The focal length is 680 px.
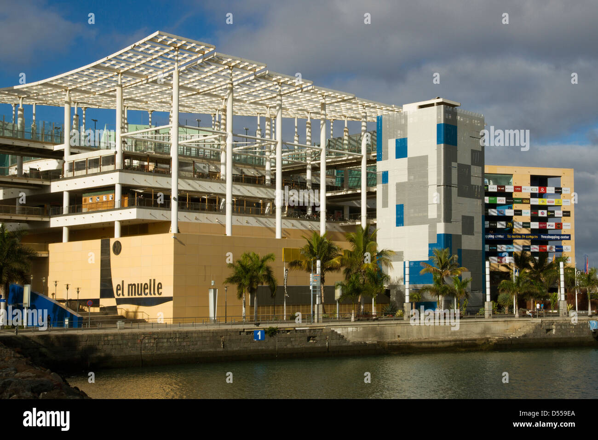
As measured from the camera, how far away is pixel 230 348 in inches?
2315

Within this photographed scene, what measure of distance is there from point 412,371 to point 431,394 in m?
10.5

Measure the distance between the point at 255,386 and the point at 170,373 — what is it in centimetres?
837

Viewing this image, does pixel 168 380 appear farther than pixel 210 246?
No

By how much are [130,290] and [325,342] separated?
78.7 ft

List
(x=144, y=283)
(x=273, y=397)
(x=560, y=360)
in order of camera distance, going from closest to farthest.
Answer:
(x=273, y=397) < (x=560, y=360) < (x=144, y=283)

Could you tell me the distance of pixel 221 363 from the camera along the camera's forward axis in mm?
57312

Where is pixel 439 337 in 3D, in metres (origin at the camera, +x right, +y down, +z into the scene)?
(14.47, 12.10, 70.00)

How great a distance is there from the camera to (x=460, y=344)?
70562mm

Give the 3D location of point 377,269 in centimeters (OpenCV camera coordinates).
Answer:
(904, 565, 7838)

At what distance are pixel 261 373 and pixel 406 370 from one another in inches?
472

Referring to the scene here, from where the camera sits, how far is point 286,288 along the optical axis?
261 ft

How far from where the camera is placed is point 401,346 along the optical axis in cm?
6788

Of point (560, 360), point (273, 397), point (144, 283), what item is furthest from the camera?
point (144, 283)

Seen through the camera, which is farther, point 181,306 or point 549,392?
point 181,306

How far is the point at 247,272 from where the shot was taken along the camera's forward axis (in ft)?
223

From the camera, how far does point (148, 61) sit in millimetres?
75625

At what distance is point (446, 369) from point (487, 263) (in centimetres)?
2533

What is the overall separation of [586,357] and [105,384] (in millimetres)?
44883

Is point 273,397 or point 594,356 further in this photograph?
point 594,356

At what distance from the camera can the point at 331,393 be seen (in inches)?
1725

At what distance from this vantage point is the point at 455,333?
2798 inches

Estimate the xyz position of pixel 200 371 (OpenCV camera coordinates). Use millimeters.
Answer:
(-7589, 11712, 52531)
